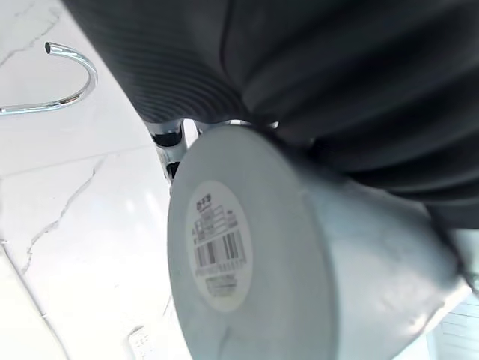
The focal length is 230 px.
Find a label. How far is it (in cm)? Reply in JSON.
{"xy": [218, 235], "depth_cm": 8.1}
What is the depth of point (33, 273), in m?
0.533
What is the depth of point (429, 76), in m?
0.045
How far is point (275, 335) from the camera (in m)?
0.062
